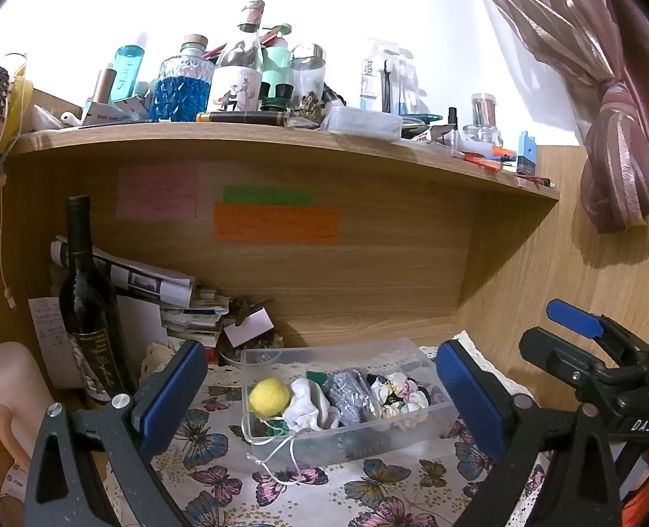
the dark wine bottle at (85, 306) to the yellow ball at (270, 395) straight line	21.8 cm
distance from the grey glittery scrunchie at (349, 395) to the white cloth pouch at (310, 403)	6.1 cm
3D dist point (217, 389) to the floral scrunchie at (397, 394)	25.5 cm
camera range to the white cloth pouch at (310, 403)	26.3 cm
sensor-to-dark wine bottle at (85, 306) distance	19.8 cm
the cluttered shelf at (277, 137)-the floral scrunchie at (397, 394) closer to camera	The cluttered shelf
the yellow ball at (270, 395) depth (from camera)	26.9 cm
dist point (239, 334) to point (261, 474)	21.9 cm
